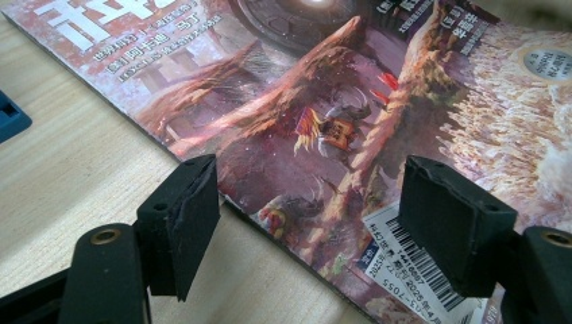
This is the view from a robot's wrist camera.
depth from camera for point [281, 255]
around 3.9 in
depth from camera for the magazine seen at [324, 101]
around 5.0 in
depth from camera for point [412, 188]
around 3.4 in
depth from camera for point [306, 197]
around 4.1 in
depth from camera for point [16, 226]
around 3.8 in
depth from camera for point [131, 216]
around 4.0 in
